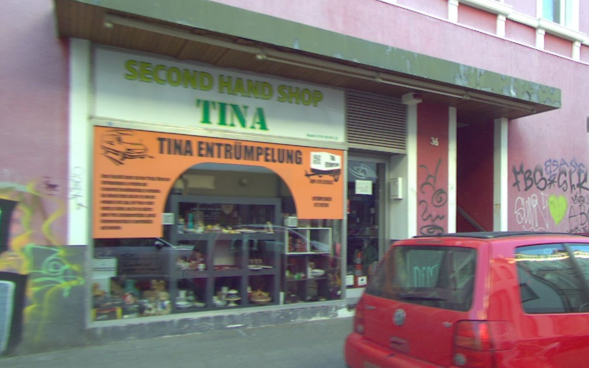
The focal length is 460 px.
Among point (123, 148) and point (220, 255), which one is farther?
point (220, 255)

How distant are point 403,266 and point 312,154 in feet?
10.9

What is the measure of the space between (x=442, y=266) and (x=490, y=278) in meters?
0.72

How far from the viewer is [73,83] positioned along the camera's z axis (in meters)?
5.21

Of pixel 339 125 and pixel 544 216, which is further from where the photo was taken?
pixel 544 216

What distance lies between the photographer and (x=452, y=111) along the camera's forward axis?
767 centimetres

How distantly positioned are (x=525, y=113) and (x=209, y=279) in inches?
236

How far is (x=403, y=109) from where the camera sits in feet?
23.4

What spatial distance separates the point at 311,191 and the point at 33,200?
321 cm

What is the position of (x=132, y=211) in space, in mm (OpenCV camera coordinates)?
(-1818, 311, 5379)

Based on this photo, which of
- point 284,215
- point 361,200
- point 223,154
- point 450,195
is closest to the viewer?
point 223,154

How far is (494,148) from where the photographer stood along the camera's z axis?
802 centimetres

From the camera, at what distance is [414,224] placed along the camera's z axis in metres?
7.05

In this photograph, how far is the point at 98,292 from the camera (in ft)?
17.0

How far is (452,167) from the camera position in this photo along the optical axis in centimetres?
895

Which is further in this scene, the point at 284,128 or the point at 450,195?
the point at 450,195

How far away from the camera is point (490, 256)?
2790mm

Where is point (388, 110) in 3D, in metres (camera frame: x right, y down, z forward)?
(1.46, -1.08, 7.00)

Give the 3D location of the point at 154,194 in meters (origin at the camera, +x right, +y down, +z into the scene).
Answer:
(-1.61, 0.13, 5.49)

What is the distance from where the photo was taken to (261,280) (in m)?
7.11

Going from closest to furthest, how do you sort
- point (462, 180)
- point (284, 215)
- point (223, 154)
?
point (223, 154) → point (284, 215) → point (462, 180)

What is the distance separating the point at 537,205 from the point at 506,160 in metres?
1.20

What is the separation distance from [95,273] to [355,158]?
3.90m
